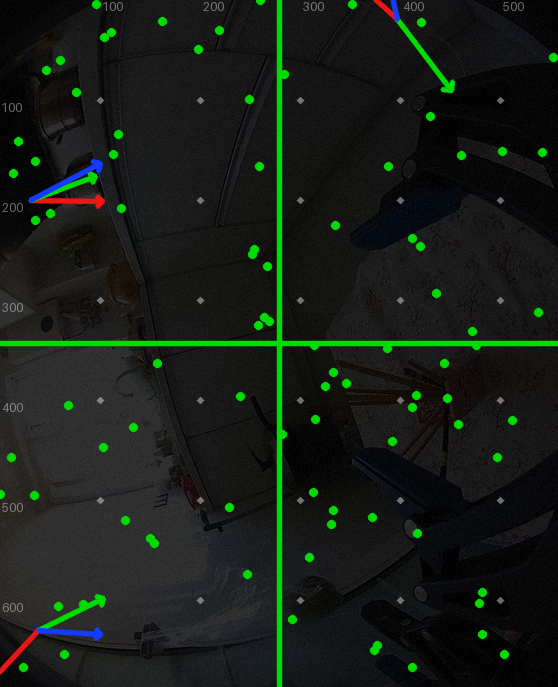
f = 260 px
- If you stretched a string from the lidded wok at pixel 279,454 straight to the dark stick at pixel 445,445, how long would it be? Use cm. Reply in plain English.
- They're about 82.8 centimetres apart.
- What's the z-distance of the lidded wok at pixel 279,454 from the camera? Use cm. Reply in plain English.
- About 99.7 centimetres from the camera.
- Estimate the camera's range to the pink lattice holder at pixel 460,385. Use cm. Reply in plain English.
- About 29.4 centimetres from the camera.
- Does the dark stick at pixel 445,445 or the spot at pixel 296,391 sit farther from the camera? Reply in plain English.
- The more distant is the spot at pixel 296,391.
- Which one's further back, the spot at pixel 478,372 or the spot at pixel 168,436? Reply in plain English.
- It's the spot at pixel 168,436.
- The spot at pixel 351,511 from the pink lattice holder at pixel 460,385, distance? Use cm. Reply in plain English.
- They're about 78.6 centimetres apart.
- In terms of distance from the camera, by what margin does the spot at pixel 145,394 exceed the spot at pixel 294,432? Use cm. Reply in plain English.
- Roughly 36.6 centimetres.
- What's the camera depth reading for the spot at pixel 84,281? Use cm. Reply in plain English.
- Its depth is about 133.4 centimetres.
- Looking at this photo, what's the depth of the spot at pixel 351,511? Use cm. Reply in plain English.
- It's about 83.8 centimetres away.
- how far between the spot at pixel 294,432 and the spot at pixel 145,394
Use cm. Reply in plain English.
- Straight line: 97.9 centimetres.
